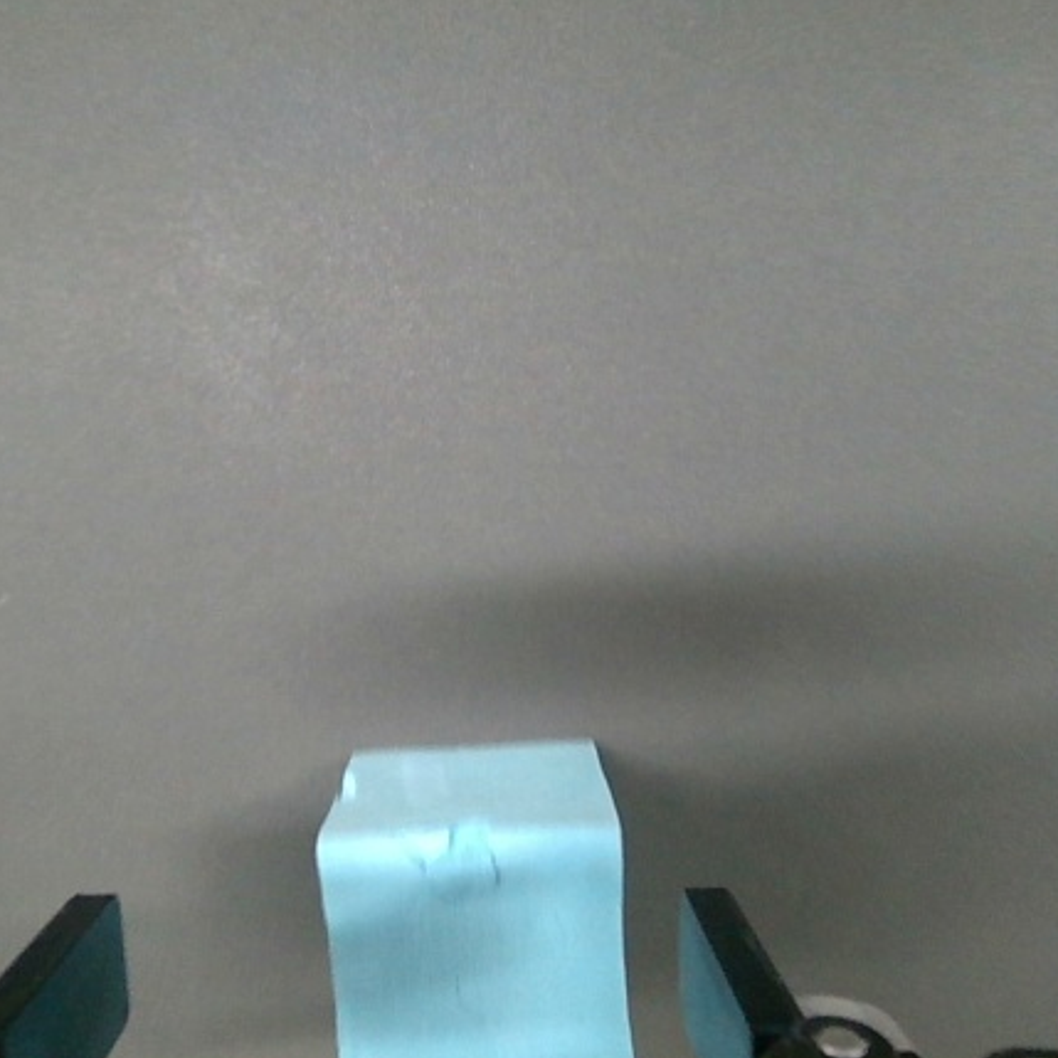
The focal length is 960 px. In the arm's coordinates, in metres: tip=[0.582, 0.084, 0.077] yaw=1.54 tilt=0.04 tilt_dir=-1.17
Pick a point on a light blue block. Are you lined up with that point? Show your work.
Light blue block: at (467, 859)
Where the gripper would land: (415, 910)
Error right in the picture ≈ 0.010 m
Error up in the picture ≈ 0.009 m
Picture right, in the arm's axes = (cos(yaw), sin(yaw)) = (cos(1.54), sin(1.54)) = (0.031, 1.000)
Picture up, in the arm's axes = (-sin(yaw), cos(yaw)) = (-1.000, 0.031)
Move = error right · picture right + error up · picture up = 0.010 · (0.031, 1.000) + 0.009 · (-1.000, 0.031) = (-0.009, 0.010) m
New position = tip + move = (0.582, 0.084) + (-0.009, 0.010) = (0.573, 0.094) m
Distance to move = √((-0.009)² + 0.010²) = 0.013 m
Lined up (within 0.02 m)? 0.013 < 0.02, so yes
